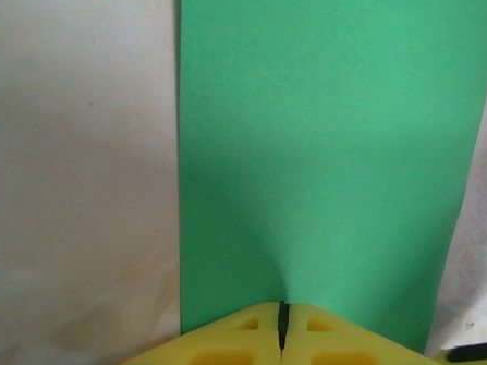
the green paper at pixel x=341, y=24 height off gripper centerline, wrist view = up 62mm
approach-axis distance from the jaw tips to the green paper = 10mm
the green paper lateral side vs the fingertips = right
